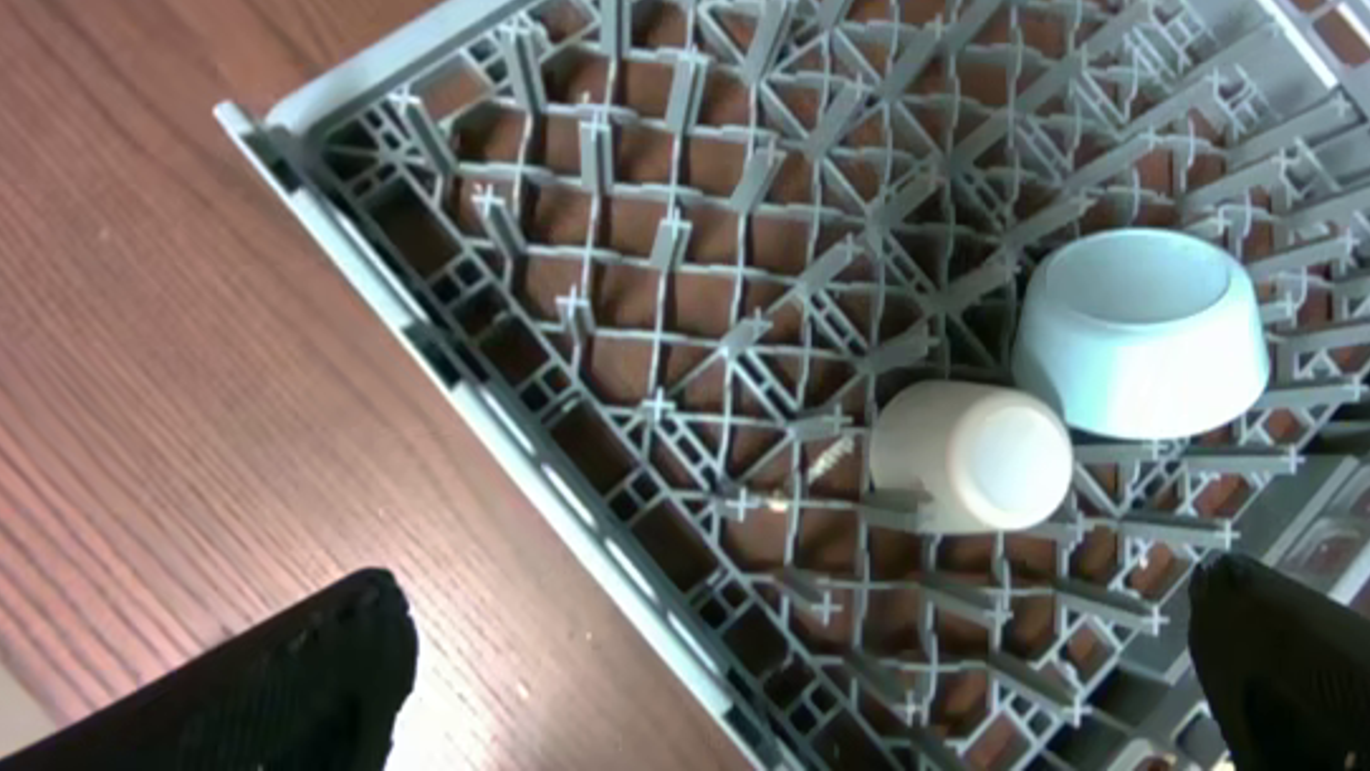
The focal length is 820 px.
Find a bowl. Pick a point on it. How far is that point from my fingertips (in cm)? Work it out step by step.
Where the fingertips would meet: at (780, 607), depth ≈ 9.5 cm
Bowl: at (1141, 342), depth ≈ 36.3 cm
Forward = object depth - fingertip depth = 36.3 - 9.5 = 26.8 cm
Right of the fingertips ≈ 15.7 cm
Down from the fingertips ≈ -2.2 cm
Distance = sqrt(forward^2 + right^2 + down^2) = sqrt(26.8^2 + 15.7^2 + (-2.2)^2) = 31.1 cm
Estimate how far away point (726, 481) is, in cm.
41.0
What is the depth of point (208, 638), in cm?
36.6
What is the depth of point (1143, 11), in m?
0.496
